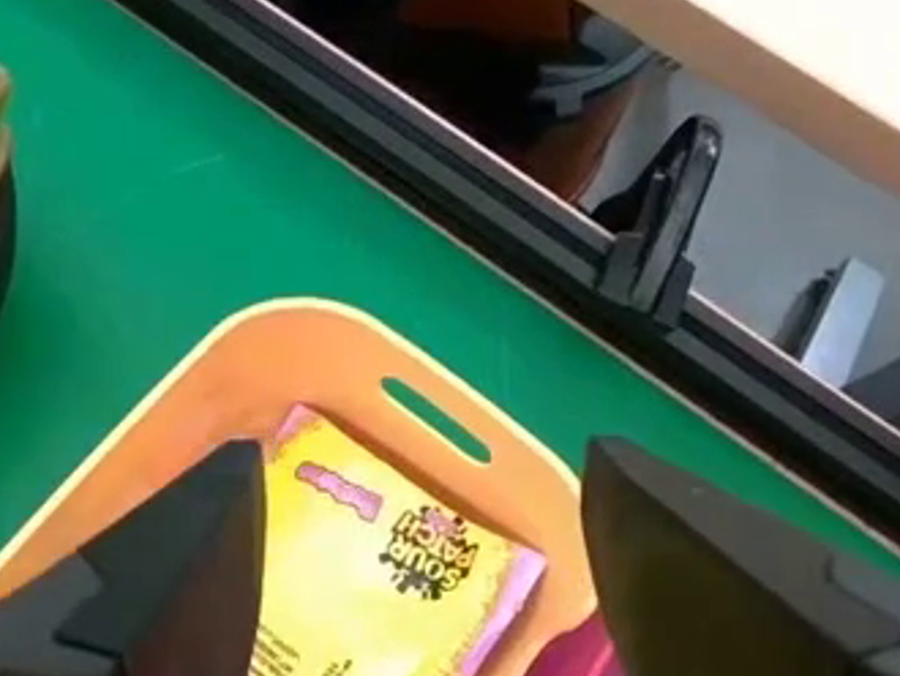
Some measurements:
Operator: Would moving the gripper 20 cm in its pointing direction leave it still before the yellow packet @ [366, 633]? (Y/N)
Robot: N
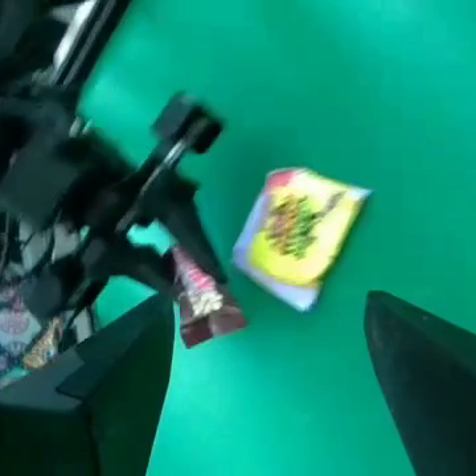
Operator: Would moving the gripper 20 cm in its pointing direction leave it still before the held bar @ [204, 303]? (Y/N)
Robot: N
